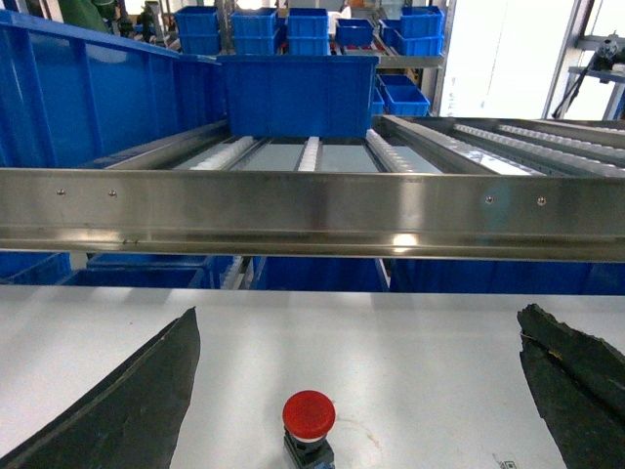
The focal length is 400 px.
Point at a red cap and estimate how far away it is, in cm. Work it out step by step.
Position in the image: (309, 414)
Edges: (283, 409), (334, 420)
Apparent span = sqrt((334 - 283)**2 + (420 - 409)**2) = 52 px
Actual span ~ 3.7 cm
Depth = focal length * actual span / apparent span = 400 * 3.7 / 52 = 28.5 cm
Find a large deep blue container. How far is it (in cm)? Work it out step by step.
Position in the image: (322, 97)
Edges: (227, 95), (370, 97)
Apparent span = sqrt((370 - 227)**2 + (97 - 95)**2) = 143 px
Actual span ~ 31.0 cm
Depth = focal length * actual span / apparent span = 400 * 31.0 / 143 = 86.7 cm
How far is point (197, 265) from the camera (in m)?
1.045
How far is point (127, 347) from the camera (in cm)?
42.4
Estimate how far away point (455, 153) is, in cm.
57.3
